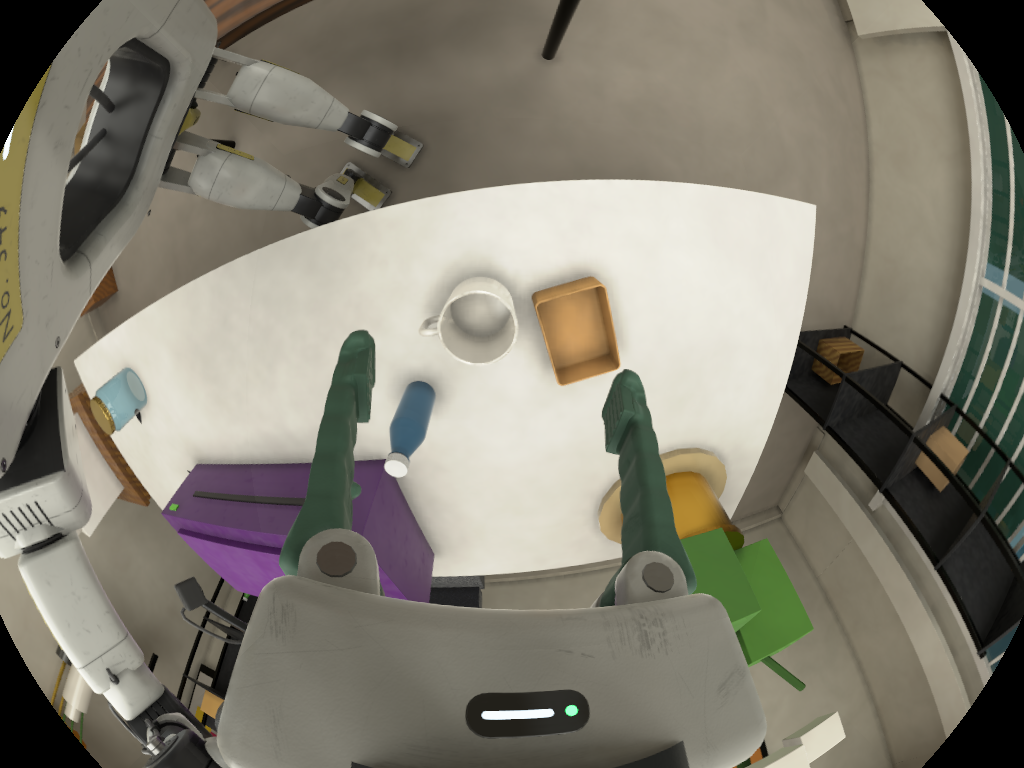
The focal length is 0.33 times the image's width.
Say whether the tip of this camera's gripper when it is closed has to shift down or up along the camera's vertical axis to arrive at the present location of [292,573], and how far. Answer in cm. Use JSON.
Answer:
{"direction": "down", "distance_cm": 4.9}

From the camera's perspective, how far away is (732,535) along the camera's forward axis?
1.887 feet

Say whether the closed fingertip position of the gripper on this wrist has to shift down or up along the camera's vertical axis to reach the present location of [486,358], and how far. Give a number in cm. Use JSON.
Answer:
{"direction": "up", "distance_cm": 3.3}

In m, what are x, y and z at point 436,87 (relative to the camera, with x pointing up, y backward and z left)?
(1.052, -0.854, 0.268)

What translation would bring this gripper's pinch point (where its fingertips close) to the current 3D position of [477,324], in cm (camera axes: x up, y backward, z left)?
(9.3, -37.1, 4.7)

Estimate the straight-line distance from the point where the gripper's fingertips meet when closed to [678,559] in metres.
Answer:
0.125

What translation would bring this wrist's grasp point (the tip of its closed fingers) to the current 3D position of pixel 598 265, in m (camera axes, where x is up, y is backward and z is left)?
(0.186, -0.333, -0.148)

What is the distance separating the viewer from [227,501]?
58.4 cm

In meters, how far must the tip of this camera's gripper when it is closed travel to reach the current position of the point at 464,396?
0.455

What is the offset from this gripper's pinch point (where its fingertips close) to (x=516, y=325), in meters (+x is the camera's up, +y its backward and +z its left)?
(0.074, -0.274, -0.015)

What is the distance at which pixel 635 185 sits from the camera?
17.39 inches

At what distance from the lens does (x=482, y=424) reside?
65.8cm

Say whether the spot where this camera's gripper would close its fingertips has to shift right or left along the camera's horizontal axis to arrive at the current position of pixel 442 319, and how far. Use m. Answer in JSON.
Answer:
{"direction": "left", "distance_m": 0.087}

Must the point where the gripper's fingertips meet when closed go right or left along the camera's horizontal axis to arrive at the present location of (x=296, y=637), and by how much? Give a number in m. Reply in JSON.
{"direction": "left", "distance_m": 0.025}

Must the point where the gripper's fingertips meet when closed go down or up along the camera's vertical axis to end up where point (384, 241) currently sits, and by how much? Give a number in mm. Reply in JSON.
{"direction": "up", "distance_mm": 219}

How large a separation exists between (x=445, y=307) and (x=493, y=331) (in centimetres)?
13.5

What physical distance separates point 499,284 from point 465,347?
110mm

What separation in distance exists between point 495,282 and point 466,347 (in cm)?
10.9

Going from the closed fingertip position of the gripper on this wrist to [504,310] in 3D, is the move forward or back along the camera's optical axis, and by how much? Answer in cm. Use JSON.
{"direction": "forward", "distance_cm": 36.1}

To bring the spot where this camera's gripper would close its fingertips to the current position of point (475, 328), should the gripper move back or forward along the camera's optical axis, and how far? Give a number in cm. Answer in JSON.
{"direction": "forward", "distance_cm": 37.4}
